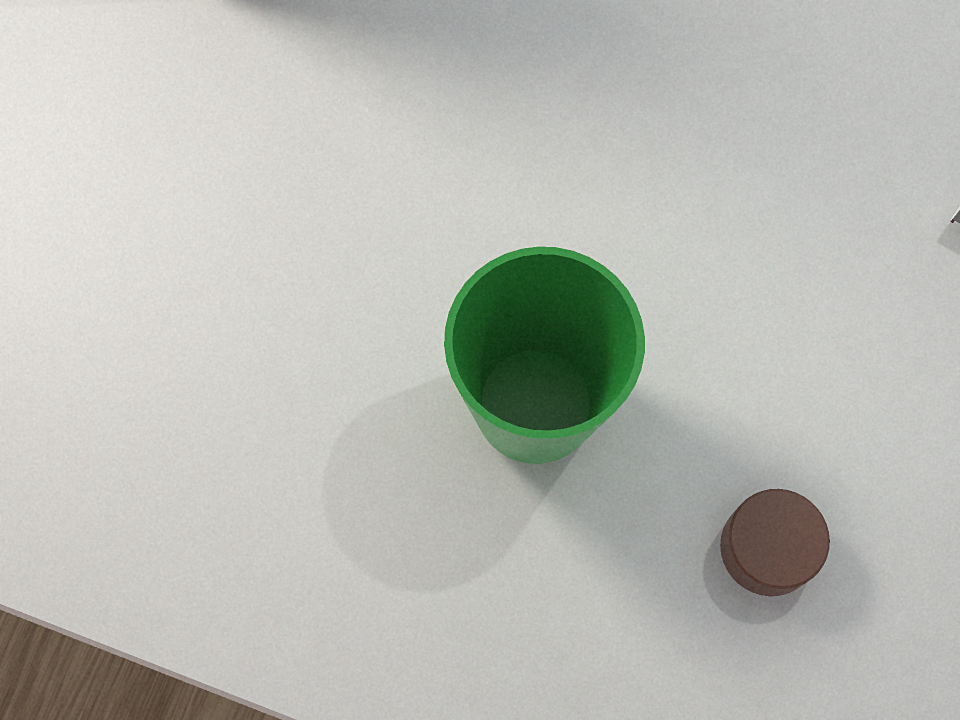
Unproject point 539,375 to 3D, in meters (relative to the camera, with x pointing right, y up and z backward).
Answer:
(0.025, -0.006, -0.641)

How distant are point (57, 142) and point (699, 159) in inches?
11.14

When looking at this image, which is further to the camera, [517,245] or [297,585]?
[517,245]

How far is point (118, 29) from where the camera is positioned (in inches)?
27.17

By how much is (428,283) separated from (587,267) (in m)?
0.111

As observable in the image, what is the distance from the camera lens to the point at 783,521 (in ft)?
1.980

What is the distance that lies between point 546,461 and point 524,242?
0.324 ft

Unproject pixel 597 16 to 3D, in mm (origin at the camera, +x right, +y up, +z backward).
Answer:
(53, 155, -693)

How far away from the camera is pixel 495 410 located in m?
0.636

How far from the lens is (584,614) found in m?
0.617

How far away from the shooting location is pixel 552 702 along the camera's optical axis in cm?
60.7

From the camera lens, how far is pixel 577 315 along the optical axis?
23.69 inches

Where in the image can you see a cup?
[543, 350]

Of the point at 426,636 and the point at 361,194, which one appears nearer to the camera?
the point at 426,636

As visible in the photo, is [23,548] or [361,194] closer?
[23,548]

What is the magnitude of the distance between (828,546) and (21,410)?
33.5 cm

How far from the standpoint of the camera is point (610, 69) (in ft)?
2.248

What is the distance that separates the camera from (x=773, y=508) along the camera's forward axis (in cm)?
60.5
